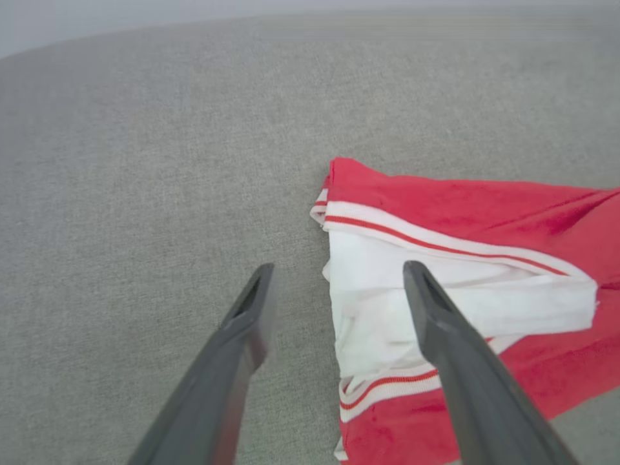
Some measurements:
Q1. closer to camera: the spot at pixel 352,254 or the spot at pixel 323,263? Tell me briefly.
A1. The spot at pixel 352,254 is the nearer one.

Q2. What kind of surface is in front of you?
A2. A plain grey, fabric-like surface

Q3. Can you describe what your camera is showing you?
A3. I'm looking down at a red and white garment, partly folded and lying on a plain grey surface. My two gripper fingers reach in from the bottom of the view, and one of them is over the fabric.

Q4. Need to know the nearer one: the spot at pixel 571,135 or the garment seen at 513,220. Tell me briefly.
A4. Closer: the garment seen at 513,220

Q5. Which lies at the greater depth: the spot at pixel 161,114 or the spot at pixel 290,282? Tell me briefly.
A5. The spot at pixel 161,114.

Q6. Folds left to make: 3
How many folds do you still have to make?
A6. 3 folds

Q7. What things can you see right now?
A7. A red and white garment, two gripper fingers

